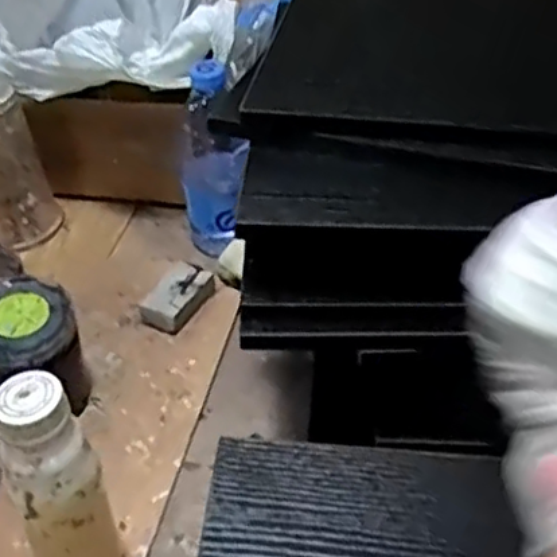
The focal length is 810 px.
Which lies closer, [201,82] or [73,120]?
[201,82]

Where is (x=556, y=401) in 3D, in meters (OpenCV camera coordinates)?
(0.130, 0.057, 0.399)

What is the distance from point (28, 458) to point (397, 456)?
7.82 inches

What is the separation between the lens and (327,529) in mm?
378

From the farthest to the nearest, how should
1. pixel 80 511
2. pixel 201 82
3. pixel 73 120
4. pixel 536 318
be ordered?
pixel 73 120
pixel 201 82
pixel 80 511
pixel 536 318

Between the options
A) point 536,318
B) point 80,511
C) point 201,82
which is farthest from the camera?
point 201,82

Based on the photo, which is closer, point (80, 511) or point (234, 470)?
point (234, 470)

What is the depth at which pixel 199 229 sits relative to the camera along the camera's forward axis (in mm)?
788

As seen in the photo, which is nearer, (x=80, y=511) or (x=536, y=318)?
(x=536, y=318)

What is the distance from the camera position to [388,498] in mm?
388

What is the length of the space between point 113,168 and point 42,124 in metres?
0.100

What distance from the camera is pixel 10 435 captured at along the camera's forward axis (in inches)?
17.09

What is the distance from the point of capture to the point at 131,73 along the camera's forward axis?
0.706 m

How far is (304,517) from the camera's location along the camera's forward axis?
0.382 metres

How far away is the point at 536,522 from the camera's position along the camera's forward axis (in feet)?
1.179

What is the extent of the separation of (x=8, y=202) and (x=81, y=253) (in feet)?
0.285

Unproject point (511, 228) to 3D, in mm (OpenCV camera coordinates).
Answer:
(115, -25, 409)

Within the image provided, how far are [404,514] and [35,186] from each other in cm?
53.3

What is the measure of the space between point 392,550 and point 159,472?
26.5 centimetres

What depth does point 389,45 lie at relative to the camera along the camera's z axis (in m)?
0.755

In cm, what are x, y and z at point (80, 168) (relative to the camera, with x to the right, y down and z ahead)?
(-20.9, -11.5, 83.2)

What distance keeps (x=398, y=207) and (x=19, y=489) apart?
0.265 m

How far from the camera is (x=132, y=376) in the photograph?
67.9cm
